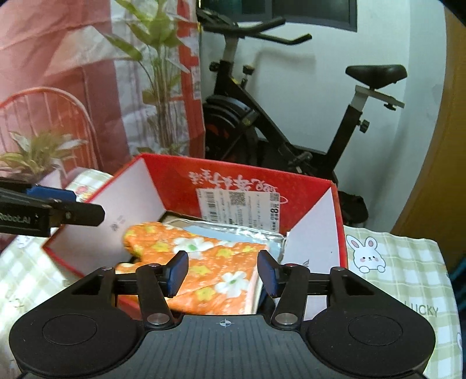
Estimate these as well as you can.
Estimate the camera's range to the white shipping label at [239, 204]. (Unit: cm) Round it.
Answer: 33 cm
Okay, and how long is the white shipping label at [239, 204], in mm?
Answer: 130 mm
